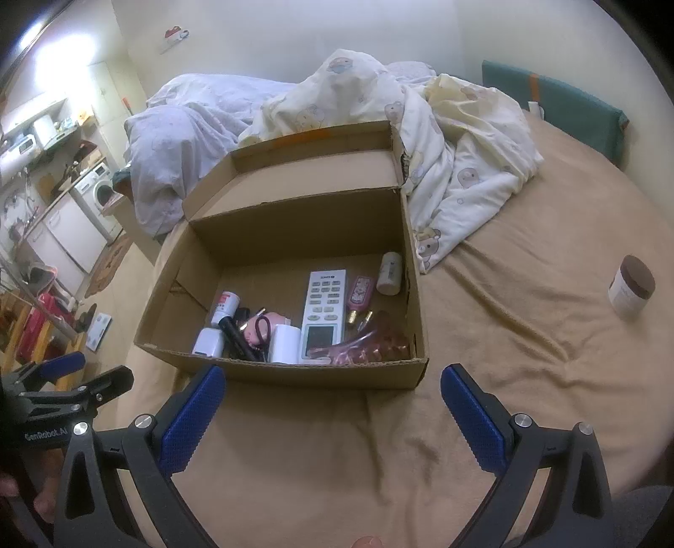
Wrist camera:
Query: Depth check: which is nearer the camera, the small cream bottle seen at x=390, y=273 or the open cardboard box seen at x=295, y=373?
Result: The open cardboard box
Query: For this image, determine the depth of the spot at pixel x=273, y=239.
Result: 33.3 cm
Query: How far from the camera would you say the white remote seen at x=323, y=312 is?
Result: 28.6 cm
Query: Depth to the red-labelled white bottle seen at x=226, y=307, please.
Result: 31.7 cm
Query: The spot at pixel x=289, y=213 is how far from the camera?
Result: 29.5 cm
